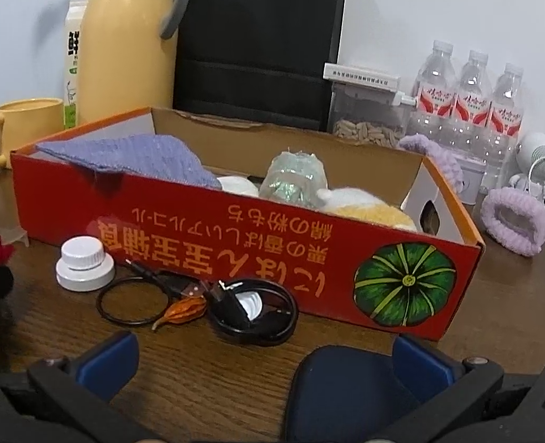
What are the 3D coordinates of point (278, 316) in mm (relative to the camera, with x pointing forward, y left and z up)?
(215, -3, -53)

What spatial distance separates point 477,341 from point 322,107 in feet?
1.324

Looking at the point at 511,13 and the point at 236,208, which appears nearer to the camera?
the point at 236,208

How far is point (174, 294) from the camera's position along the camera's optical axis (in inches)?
9.31

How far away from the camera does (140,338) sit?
0.655ft

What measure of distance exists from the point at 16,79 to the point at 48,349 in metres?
0.926

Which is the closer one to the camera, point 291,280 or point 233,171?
point 291,280

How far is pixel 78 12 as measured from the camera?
520mm

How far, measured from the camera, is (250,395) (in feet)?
0.581

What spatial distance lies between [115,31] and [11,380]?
46.8 cm

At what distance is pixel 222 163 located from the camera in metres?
0.459

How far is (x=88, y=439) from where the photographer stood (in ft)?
0.172

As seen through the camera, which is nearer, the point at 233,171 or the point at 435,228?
the point at 435,228

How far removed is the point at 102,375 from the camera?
0.099 metres

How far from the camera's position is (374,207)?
26.1cm

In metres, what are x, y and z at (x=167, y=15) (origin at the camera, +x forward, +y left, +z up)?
(0.446, 0.135, 0.270)

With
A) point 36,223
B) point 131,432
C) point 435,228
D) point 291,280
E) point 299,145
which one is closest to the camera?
point 131,432

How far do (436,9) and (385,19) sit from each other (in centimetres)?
9.1

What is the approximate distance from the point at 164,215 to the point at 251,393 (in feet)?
0.382

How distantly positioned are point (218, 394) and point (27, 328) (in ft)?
0.390

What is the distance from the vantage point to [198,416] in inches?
6.31

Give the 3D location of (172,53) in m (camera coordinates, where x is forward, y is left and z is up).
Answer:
(0.485, 0.134, 0.229)

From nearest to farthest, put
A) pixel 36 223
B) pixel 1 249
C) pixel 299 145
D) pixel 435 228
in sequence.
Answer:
1. pixel 1 249
2. pixel 36 223
3. pixel 435 228
4. pixel 299 145
